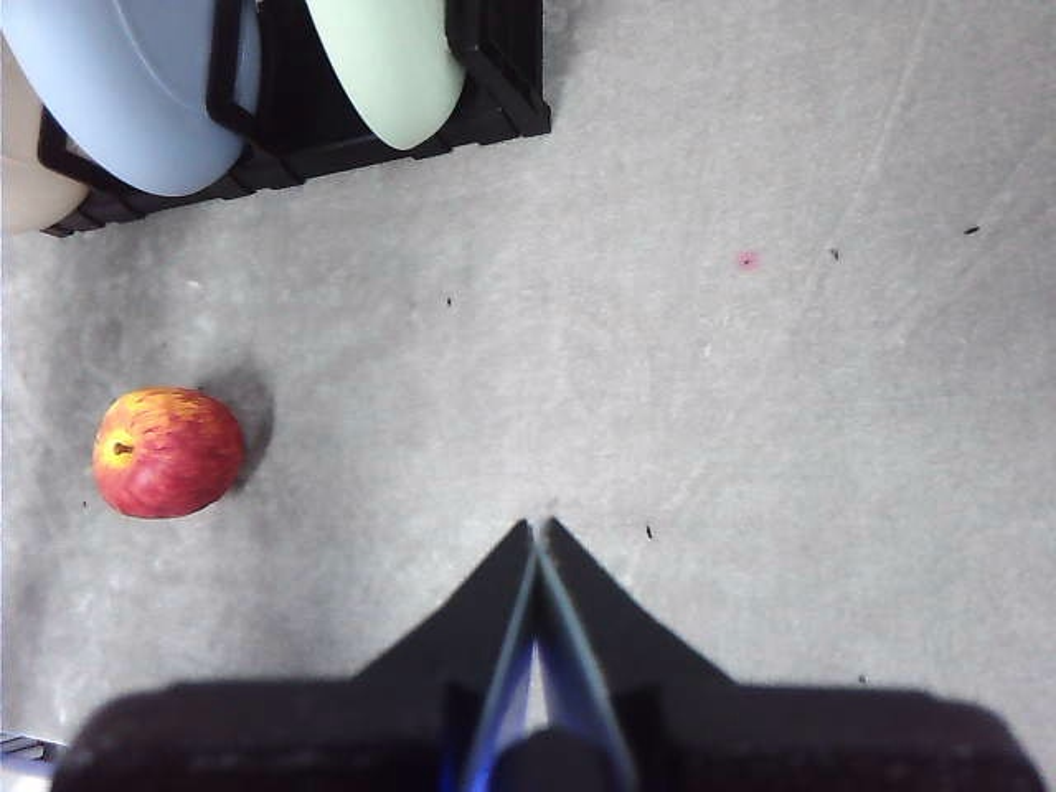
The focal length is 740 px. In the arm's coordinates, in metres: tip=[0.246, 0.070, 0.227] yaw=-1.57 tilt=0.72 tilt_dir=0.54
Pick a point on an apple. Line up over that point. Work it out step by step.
Apple: pixel (170, 449)
Going straight down, the gripper lands at: (735, 559)
Offset right in the picture ≈ -0.283 m
Offset up in the picture ≈ 0.053 m
Picture right, in the arm's axes = (cos(yaw), sin(yaw)) = (cos(-1.57), sin(-1.57)) = (0.001, -1.000)
Picture up, in the arm's axes = (-sin(yaw), cos(yaw)) = (1.000, 0.001)
Move = offset right × picture right + offset up × picture up = -0.283 × (0.001, -1.000) + 0.053 × (1.000, 0.001) = (0.053, 0.283) m
New position = tip + move = (0.246, 0.070) + (0.053, 0.283) = (0.299, 0.353) m
Length of the move = √(0.053² + 0.283²) = 0.288 m
Lined up before the move (within 0.02 m)? 0.288 ≥ 0.02, so no
